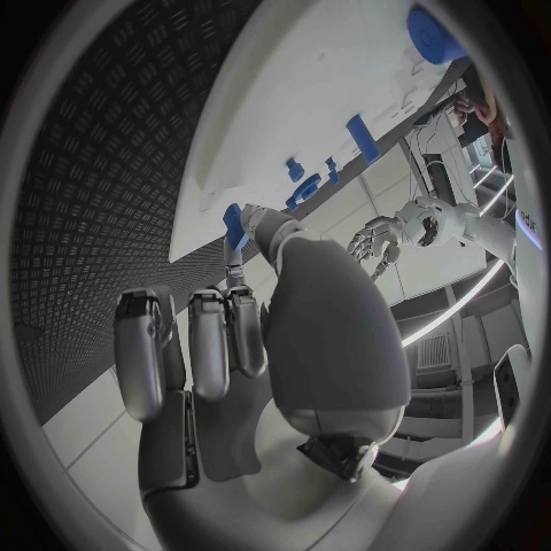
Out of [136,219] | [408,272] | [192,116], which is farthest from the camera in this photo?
[408,272]

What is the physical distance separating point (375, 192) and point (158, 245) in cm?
168.2

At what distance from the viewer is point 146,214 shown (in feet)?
0.26

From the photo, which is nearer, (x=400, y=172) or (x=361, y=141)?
(x=361, y=141)

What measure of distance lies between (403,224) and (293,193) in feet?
0.92

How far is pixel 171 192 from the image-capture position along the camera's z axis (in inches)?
3.34

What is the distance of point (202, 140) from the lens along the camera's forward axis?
6.2 cm

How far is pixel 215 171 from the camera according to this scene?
7.5cm

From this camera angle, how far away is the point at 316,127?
0.09 m

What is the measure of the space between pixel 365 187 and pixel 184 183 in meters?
1.66

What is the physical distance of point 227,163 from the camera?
0.249 feet

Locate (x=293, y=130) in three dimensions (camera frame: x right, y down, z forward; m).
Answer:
(0.014, -0.075, 0.083)

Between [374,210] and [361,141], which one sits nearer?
[361,141]

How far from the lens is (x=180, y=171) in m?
0.08

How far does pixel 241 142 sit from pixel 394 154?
1586mm

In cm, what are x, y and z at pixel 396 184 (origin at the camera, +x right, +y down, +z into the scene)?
(113.7, -66.1, 104.1)

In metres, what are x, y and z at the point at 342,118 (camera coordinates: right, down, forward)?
(0.059, -0.103, 0.095)

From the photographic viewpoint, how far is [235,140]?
0.209 feet

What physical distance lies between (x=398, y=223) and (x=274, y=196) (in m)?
0.31

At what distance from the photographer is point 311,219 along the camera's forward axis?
173.0 centimetres

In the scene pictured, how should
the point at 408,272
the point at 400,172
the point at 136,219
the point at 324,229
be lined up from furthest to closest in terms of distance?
1. the point at 324,229
2. the point at 408,272
3. the point at 400,172
4. the point at 136,219

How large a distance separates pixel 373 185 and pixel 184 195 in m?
1.66

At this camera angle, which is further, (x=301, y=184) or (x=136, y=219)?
(x=301, y=184)
